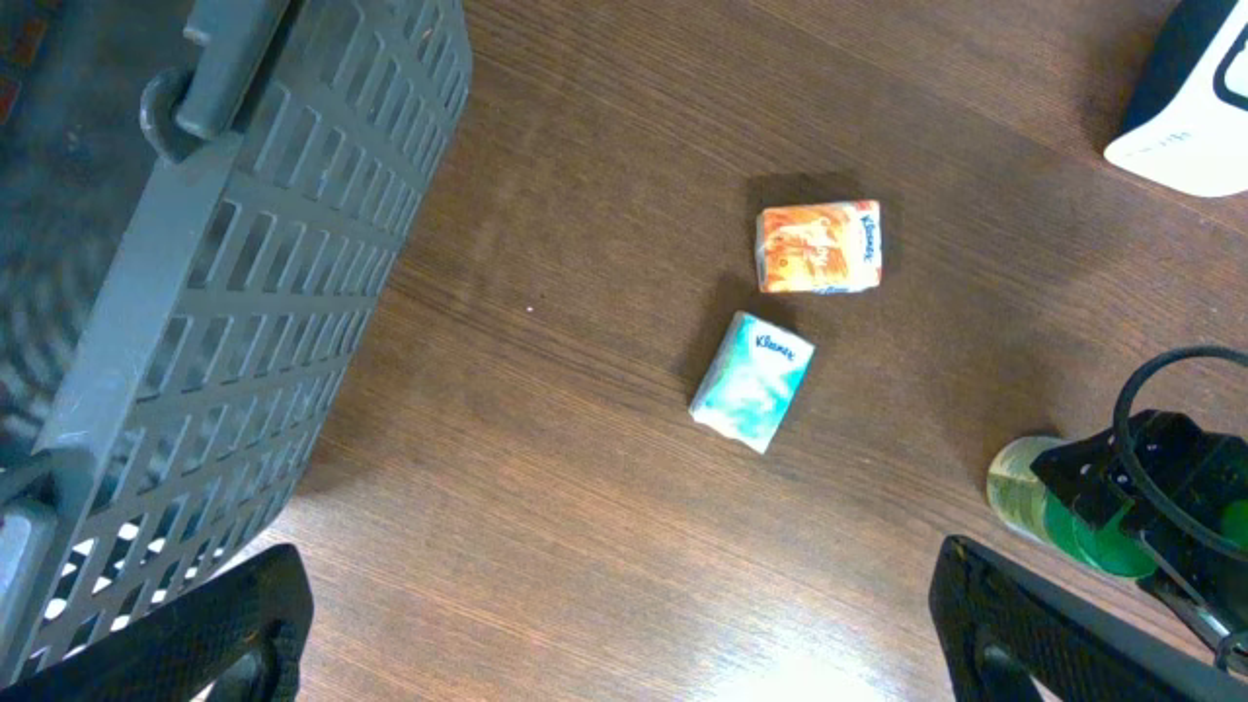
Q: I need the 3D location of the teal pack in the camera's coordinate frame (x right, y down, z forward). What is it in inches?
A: 3.1, 0.5, 15.4
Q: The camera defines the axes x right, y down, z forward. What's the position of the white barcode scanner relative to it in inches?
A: 13.3, -5.0, 15.0
